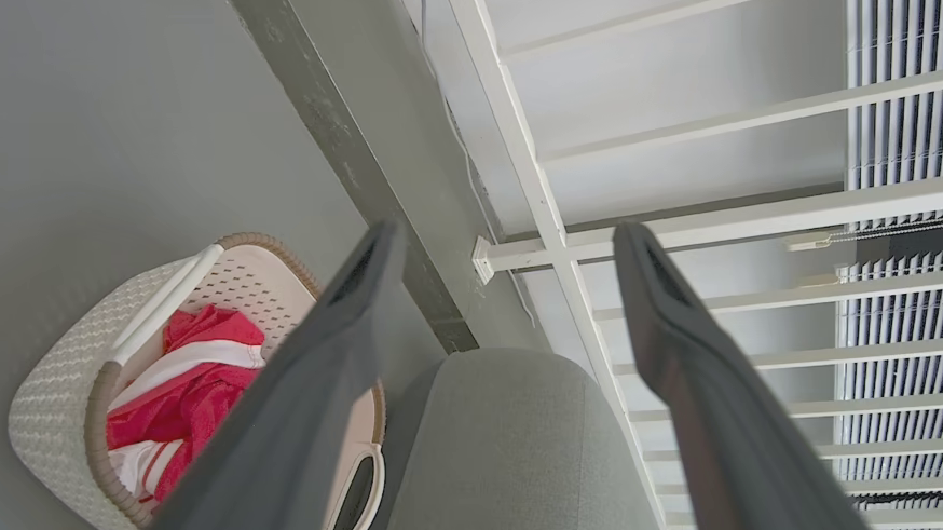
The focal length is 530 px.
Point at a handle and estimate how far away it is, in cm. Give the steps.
Position in the image: (172, 293)
Edge pixels: (112, 359), (218, 245)
Apparent span = sqrt((218 - 112)^2 + (359 - 245)^2) = 156 px
True span: about 10.2 cm
Distance = focal length * true span / apparent span = 530 * 10.2 / 156 = 34.7 cm
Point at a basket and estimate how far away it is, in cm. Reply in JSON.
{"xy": [244, 276], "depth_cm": 48.6}
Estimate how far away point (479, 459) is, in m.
0.616
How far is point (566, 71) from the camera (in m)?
1.030
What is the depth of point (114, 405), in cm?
40.9
